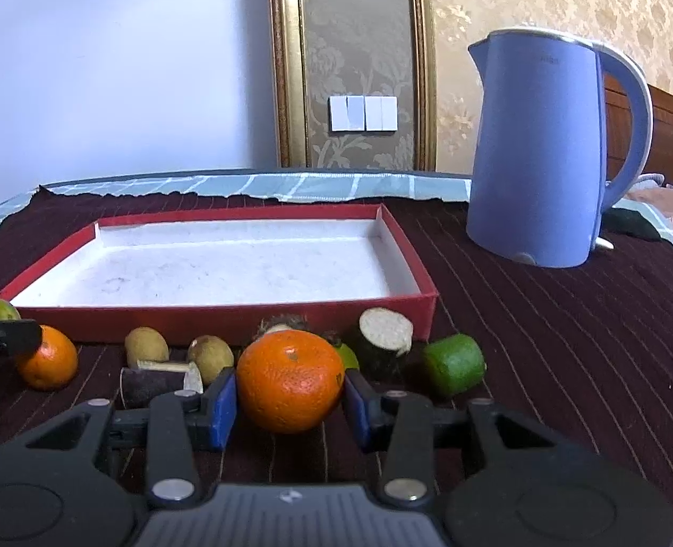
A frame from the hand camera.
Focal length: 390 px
**How far is the maroon cloth at <542, 325> to the orange at <290, 387> in inches?**
about 8.3 inches

**What's the camera depth reading for the maroon cloth at <542, 325> in inches?**
about 10.1 inches

**Given the orange at <290, 387> and the surface at <151, 432>, return the one closer to the camera.**
the surface at <151, 432>

**Tell me the distance from the viewpoint to the surface at <69, 4>. Answer in inches.**
about 29.0 inches

